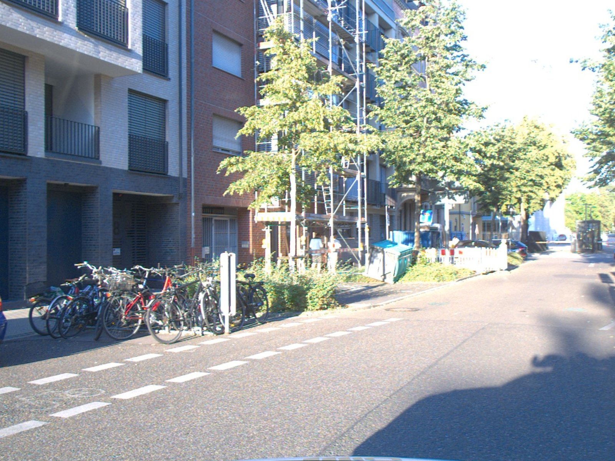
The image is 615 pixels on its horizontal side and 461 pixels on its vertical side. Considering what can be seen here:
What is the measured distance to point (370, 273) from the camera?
73.7ft

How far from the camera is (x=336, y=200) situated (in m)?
28.3

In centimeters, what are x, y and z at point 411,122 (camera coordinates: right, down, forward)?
(429, -426, 2555)

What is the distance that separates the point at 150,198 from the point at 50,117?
3859 millimetres

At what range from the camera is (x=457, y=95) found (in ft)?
73.1

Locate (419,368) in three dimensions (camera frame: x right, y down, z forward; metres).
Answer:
(1.30, 1.52, 7.14)

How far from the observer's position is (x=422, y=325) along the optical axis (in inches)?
429

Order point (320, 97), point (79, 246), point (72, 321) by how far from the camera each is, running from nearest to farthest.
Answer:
point (72, 321) < point (320, 97) < point (79, 246)

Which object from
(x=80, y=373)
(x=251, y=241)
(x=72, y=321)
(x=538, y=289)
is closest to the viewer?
(x=80, y=373)

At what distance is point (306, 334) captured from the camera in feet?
33.7

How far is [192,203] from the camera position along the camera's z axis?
20.1 m

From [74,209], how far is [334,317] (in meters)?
8.26

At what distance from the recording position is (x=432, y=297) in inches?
660

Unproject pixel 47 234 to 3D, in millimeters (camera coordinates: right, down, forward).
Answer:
(-6265, 85, 15077)

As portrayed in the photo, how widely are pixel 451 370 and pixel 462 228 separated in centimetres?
5337

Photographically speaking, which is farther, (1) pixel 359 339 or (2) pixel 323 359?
(1) pixel 359 339

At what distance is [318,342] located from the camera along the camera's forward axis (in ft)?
30.8

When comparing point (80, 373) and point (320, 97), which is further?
point (320, 97)

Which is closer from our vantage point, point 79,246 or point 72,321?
point 72,321

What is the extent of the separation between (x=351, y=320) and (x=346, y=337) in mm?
2167

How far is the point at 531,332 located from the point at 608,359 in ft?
7.14

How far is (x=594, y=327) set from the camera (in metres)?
10.7

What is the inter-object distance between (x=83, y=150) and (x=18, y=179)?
264 cm
